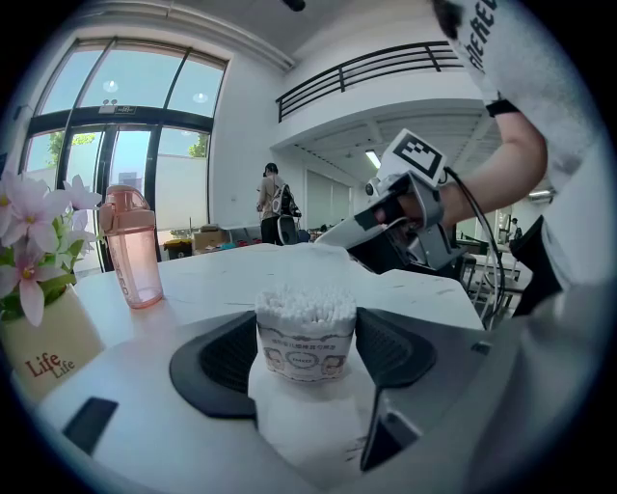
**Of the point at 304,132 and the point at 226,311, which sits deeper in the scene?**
the point at 304,132

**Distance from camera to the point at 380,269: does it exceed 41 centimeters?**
no

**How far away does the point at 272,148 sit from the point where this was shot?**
254 centimeters

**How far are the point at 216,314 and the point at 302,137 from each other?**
281 centimeters

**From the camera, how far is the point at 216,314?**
16 centimeters

